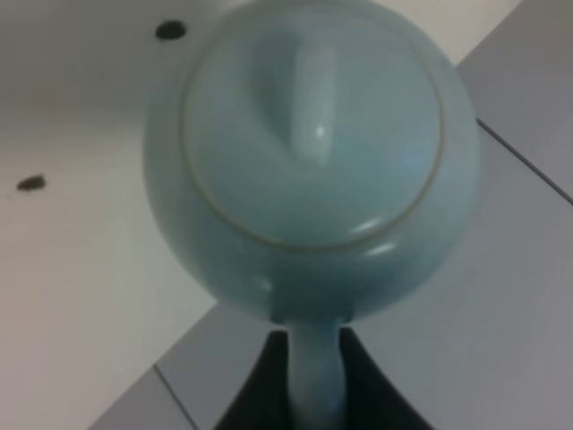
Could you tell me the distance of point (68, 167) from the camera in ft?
0.762

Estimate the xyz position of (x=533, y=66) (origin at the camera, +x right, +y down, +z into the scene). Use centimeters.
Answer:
(22.4, -13.7, 49.1)

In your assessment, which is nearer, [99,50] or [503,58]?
[99,50]

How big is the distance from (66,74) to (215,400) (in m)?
0.391

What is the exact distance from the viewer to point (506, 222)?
0.485 meters

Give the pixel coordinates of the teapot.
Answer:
(310, 151)

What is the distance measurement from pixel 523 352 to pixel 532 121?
1.427 ft

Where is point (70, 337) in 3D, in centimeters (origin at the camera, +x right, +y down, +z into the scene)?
(-12.9, 7.2, 32.8)

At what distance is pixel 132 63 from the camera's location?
0.696 ft

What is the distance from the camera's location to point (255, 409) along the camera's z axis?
8.3cm

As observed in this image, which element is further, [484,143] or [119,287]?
[484,143]

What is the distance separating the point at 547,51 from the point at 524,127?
0.231 feet

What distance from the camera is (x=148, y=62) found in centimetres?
21.6

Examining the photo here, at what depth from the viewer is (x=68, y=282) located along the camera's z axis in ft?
0.951

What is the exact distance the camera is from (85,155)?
233mm

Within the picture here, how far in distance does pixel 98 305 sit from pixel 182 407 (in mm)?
243

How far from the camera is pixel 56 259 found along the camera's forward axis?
27.0 centimetres
